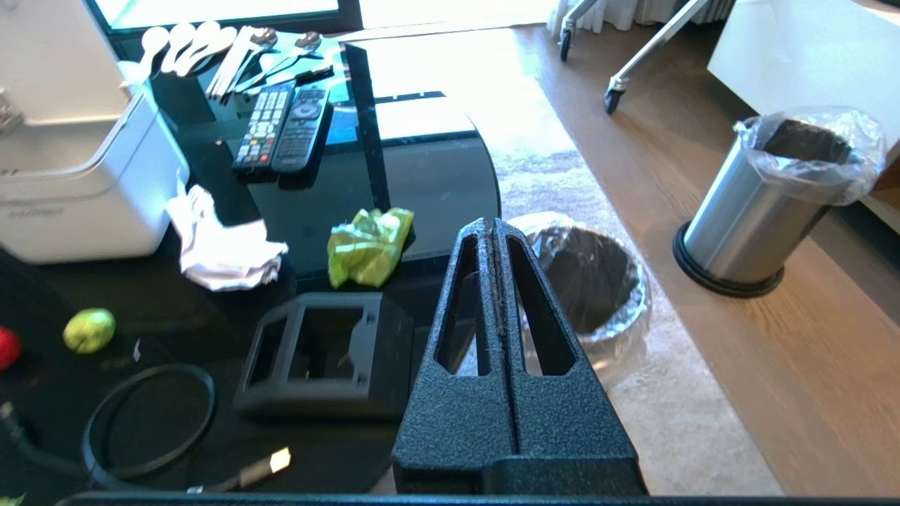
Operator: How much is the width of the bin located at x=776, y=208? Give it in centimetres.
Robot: 20.7
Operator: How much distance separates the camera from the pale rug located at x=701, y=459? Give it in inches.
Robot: 30.0
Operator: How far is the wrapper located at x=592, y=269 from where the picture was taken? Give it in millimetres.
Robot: 696
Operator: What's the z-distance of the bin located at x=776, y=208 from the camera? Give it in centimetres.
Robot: 81.6
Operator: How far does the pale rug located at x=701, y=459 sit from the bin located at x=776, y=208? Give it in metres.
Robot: 0.463
